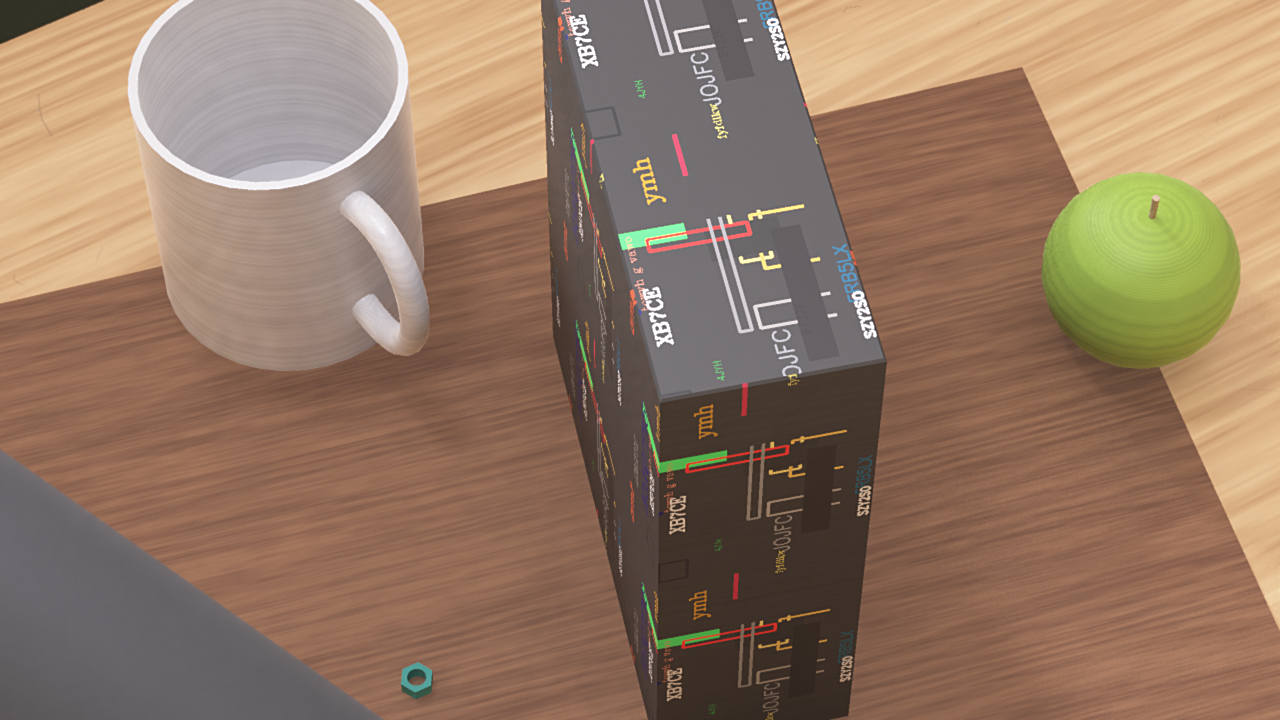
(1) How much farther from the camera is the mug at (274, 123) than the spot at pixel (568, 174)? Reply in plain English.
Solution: Roughly 15.8 centimetres.
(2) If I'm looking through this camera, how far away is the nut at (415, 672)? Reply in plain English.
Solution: 109.2 centimetres or so.
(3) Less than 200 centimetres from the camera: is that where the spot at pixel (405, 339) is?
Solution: yes
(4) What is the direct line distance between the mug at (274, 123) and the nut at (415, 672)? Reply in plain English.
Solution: Roughly 21.6 centimetres in a straight line.
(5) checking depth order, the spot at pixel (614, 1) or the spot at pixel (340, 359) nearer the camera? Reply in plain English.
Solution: Pretty sure it's the spot at pixel (614, 1).
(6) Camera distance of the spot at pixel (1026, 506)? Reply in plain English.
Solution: Around 113.1 centimetres.
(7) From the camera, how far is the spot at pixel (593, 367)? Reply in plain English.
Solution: The depth is 105.8 centimetres.
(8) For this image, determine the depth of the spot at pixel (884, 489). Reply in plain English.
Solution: Depth: 113.5 centimetres.
